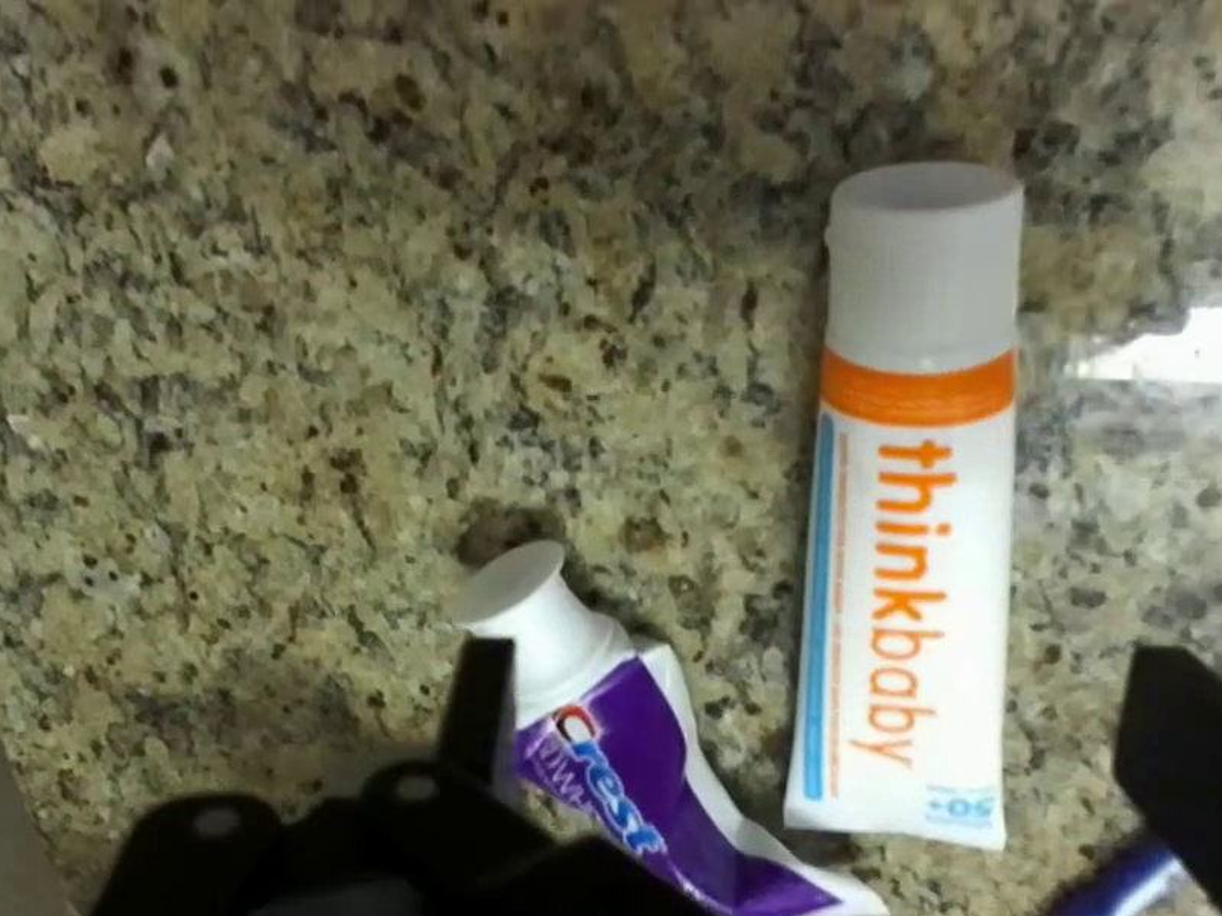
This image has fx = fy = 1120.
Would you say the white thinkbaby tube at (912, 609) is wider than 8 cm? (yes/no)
No.
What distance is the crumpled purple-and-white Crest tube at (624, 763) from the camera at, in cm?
26.2 cm.
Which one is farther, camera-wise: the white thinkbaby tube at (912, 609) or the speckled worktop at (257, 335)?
The speckled worktop.
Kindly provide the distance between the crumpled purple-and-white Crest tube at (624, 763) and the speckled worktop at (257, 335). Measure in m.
0.138 m.
